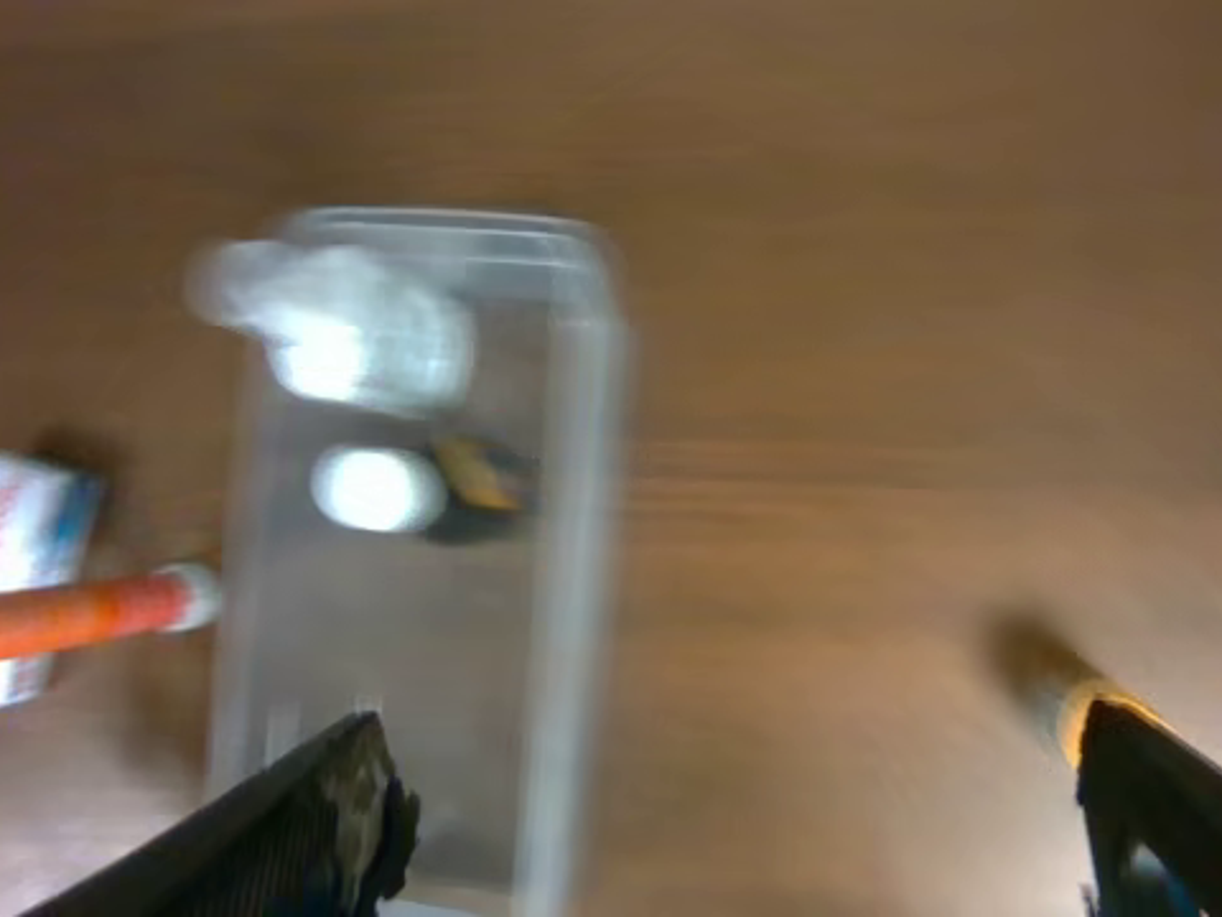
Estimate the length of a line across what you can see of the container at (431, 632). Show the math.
Physical span ≈ 20.5 cm
Opposite edges: (227, 542), (608, 572)
Apparent span = √((608 − 227)² + (572 − 542)²) = 382 px
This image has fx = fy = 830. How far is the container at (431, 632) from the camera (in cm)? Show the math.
Depth = focal length × physical span ÷ apparent span = 830 × 20.5 ÷ 382 = 44.5 cm
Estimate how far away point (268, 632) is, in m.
0.427
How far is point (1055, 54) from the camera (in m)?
0.396
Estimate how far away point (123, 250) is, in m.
0.451
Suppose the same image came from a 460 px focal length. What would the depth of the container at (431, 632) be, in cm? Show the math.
Depth = focal length × physical span ÷ apparent span = 460 × 20.5 ÷ 382 = 24.7 cm
